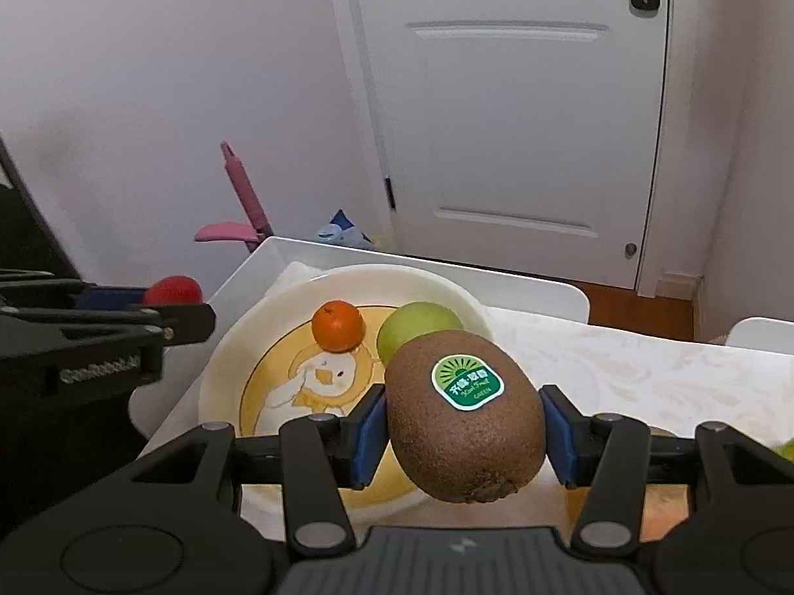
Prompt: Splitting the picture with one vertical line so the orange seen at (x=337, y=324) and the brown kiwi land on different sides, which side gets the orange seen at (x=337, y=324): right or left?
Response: Left.

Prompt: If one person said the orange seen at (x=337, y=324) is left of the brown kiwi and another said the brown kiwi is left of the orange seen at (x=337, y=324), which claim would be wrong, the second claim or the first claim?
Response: The second claim.

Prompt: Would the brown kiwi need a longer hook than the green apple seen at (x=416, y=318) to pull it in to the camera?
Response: No.

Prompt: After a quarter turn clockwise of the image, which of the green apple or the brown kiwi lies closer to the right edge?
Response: The green apple.

